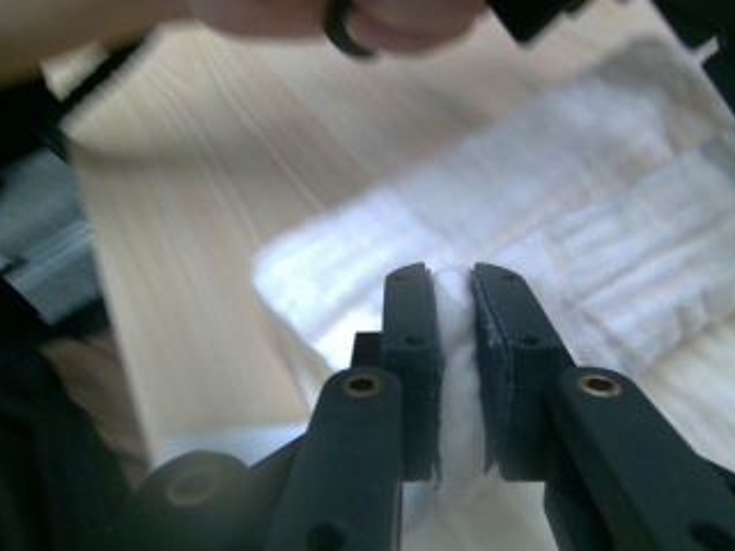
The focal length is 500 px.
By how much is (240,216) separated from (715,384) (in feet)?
0.543

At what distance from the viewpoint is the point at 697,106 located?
0.161 m

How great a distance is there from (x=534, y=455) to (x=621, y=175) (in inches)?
4.55

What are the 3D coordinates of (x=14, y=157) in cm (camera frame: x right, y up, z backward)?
(-98.1, 33.1, -146.6)

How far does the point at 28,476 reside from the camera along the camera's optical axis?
0.233 m

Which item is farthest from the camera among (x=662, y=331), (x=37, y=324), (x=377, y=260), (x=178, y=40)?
(x=37, y=324)

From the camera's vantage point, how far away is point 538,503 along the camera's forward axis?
0.378 feet

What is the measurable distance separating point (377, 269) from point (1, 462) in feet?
0.671

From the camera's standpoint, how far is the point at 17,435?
251 millimetres

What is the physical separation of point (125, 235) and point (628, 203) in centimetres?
18.8

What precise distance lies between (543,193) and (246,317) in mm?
105

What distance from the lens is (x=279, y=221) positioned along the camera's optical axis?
7.52 inches

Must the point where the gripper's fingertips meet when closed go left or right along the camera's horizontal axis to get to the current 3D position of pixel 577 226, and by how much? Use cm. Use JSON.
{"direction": "right", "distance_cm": 4.2}

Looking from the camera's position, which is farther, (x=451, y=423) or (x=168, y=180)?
(x=168, y=180)

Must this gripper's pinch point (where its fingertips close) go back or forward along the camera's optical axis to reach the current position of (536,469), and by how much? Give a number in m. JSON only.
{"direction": "back", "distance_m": 0.038}

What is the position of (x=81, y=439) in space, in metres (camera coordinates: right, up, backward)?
(-0.133, -0.077, -0.243)

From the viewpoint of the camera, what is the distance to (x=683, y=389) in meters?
0.105

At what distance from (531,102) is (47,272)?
54.48 inches

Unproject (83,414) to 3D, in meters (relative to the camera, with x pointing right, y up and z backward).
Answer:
(-0.140, -0.069, -0.258)

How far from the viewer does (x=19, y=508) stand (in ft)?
0.722

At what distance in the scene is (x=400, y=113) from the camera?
20.7cm

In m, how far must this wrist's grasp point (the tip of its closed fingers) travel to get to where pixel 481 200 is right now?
0.064

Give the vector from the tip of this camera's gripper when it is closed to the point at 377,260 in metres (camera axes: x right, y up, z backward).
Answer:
(-0.014, 0.011, -0.046)

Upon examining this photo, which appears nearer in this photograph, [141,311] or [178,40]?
[141,311]

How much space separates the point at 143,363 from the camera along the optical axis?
0.171 meters

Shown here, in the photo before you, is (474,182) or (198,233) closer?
(474,182)

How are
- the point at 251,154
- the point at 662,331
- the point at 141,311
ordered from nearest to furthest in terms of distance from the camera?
the point at 662,331 < the point at 141,311 < the point at 251,154
